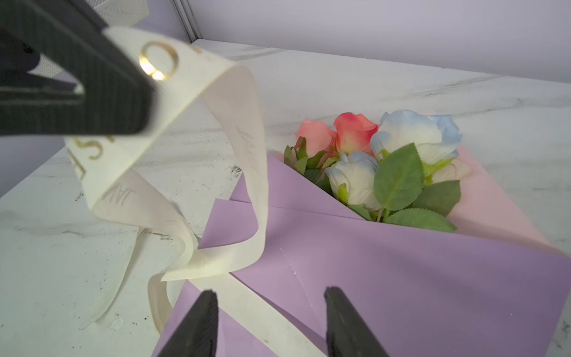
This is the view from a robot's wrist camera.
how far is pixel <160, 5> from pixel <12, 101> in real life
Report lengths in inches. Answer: 28.6 in.
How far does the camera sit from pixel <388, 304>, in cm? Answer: 21.4 cm.
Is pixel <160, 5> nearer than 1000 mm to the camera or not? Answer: Yes.
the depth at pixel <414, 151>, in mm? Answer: 230 mm.
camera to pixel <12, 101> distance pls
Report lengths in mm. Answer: 56 mm.
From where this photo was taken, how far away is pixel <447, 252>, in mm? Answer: 219 mm.
